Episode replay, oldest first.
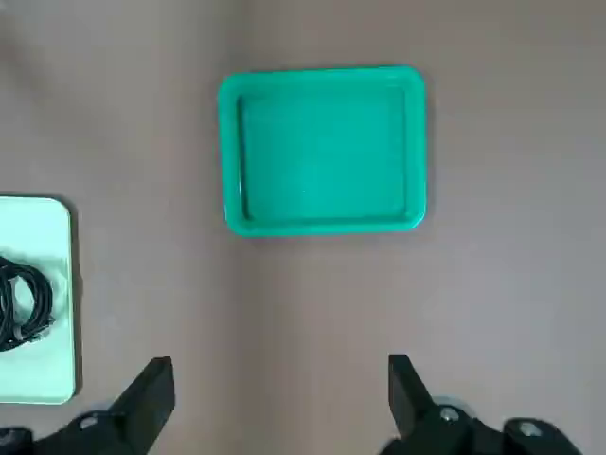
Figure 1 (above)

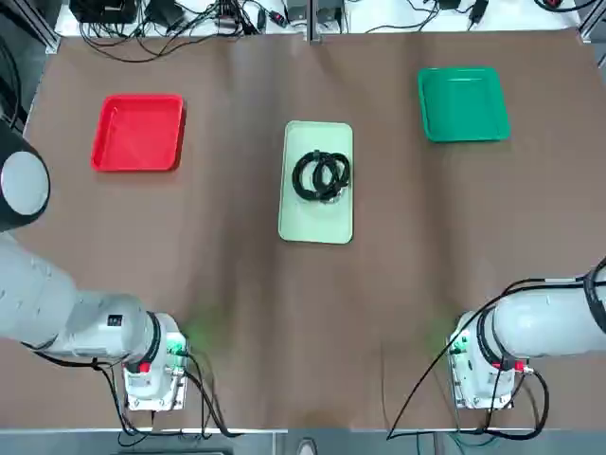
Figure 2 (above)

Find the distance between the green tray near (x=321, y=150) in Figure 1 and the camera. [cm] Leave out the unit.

62.2

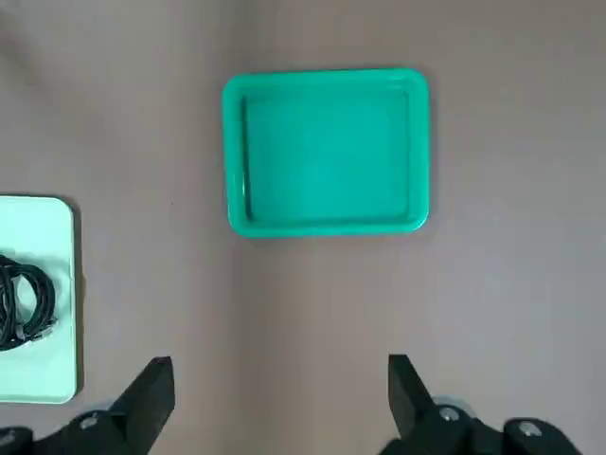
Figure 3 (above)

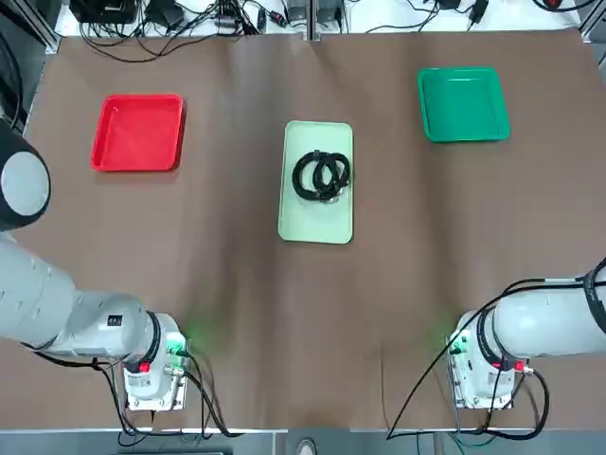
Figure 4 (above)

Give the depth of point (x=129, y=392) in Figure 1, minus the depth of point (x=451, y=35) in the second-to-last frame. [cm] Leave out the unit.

-48.7

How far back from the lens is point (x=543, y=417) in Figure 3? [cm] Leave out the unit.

65.4

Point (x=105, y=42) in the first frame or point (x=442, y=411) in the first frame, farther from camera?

point (x=105, y=42) in the first frame

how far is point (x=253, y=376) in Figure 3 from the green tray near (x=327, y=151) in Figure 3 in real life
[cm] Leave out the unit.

42.3

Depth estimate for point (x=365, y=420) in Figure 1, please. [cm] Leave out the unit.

66.6

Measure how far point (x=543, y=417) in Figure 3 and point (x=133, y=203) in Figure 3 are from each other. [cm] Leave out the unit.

82.3

